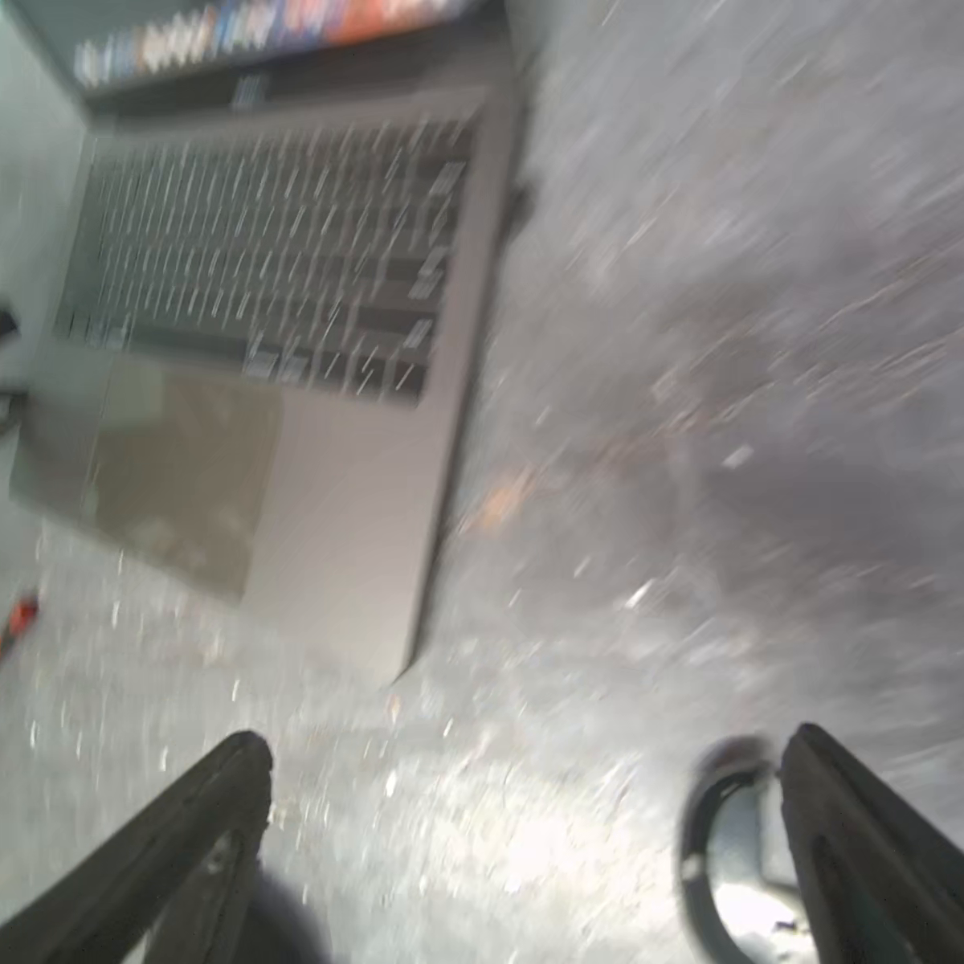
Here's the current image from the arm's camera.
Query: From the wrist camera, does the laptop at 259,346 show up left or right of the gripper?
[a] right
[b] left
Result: b
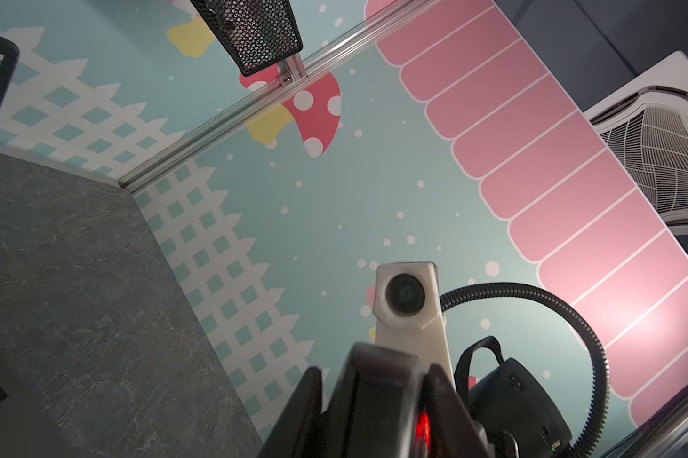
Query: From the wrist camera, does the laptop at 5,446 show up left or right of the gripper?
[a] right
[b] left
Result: b
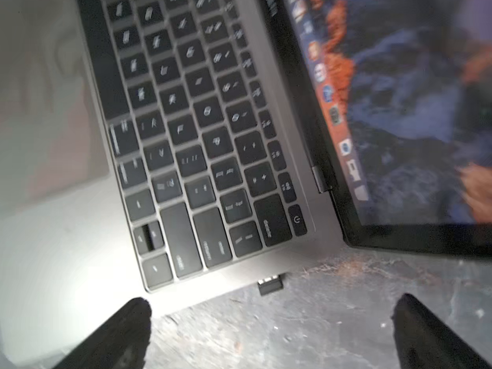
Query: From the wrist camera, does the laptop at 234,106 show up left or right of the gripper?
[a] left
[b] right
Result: a
